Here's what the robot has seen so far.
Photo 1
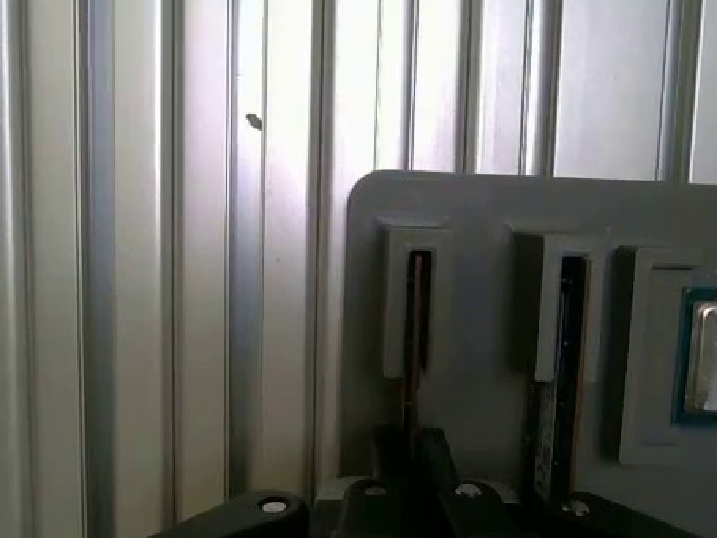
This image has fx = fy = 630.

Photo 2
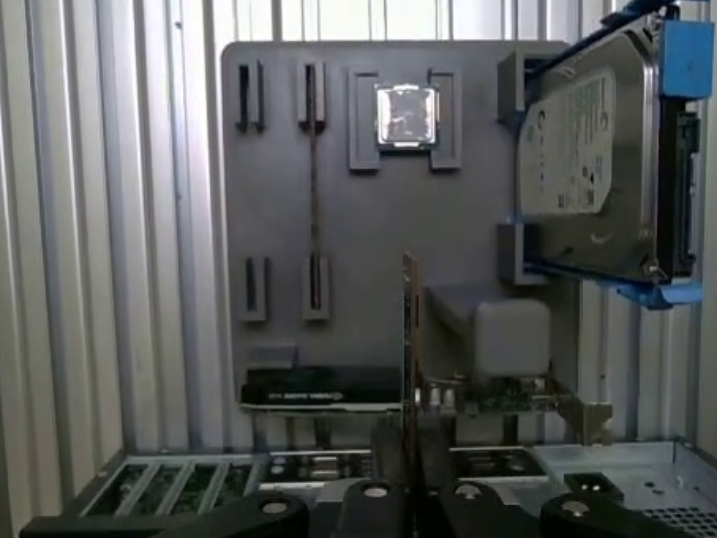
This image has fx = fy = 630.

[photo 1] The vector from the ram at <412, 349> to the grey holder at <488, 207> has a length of 0.042 meters.
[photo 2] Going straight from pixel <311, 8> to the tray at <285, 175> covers 0.098 meters.
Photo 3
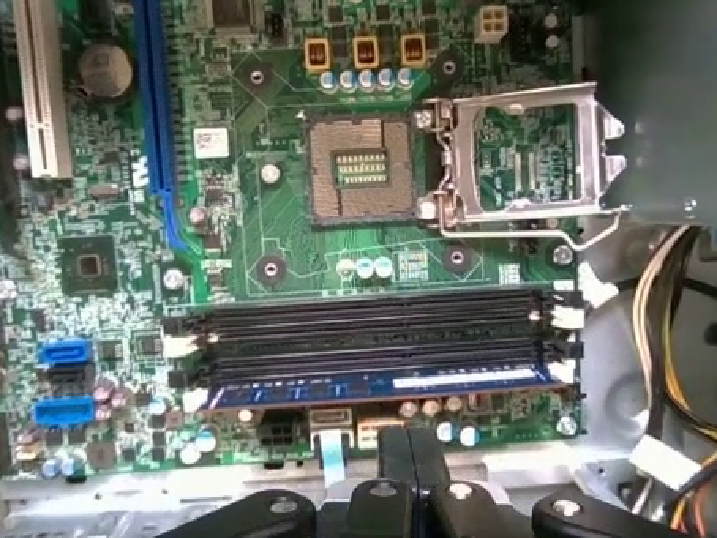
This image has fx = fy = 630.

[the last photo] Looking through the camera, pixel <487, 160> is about 0.250 meters away.
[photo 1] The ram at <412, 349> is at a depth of 0.155 meters.
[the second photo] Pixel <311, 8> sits 0.362 meters from the camera.
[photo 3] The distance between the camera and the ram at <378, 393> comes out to 0.235 meters.
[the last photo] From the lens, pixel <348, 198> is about 0.249 meters away.
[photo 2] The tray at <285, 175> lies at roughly 0.360 meters from the camera.
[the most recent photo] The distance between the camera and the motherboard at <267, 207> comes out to 0.249 meters.
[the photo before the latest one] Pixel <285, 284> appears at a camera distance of 0.366 meters.
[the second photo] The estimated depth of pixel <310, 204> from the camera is 0.362 meters.
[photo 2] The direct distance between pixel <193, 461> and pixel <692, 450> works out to 0.300 meters.
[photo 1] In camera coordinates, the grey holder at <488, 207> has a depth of 0.162 meters.
